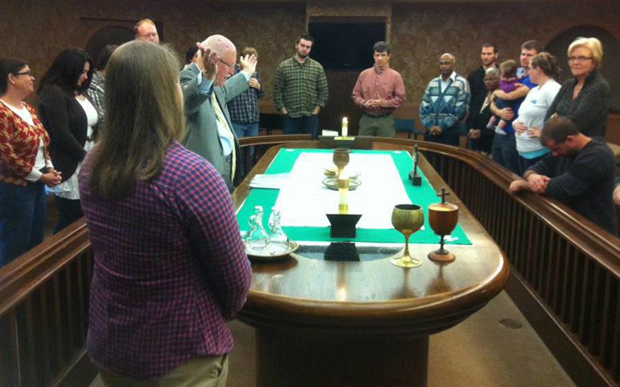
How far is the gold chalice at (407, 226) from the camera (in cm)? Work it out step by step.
Endpoints: (407, 203), (407, 268)
Actual size: about 20.9 cm
Size in the image = 268 - 203 = 65 px
Focal length: about 620 px
Distance = focal length * actual size / size in the image = 620 * 20.9 / 65 = 199.4 cm
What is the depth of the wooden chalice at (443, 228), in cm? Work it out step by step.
Endpoints: (443, 187), (443, 263)
Actual size: about 25.1 cm
Size in the image = 263 - 187 = 76 px
Distance = focal length * actual size / size in the image = 620 * 25.1 / 76 = 204.8 cm
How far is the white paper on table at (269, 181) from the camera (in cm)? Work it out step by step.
Endpoints: (250, 182), (287, 181)
Actual size: about 19.9 cm
Size in the image = sqrt((287 - 250)^2 + (182 - 181)^2) = 37 px
Distance = focal length * actual size / size in the image = 620 * 19.9 / 37 = 333.5 cm
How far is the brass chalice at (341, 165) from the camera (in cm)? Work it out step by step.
Endpoints: (338, 148), (338, 177)
Actual size: about 14.3 cm
Size in the image = 177 - 148 = 29 px
Distance = focal length * actual size / size in the image = 620 * 14.3 / 29 = 305.7 cm
